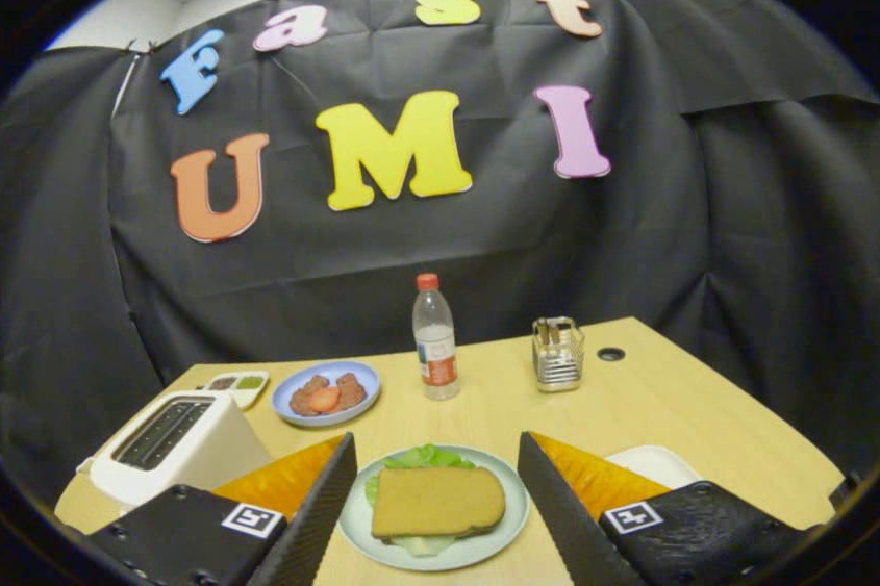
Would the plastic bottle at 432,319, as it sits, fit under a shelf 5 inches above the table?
nope
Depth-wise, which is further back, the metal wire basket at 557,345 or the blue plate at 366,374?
the blue plate
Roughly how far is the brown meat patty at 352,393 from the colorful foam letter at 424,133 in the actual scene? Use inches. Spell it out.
twenty-seven inches
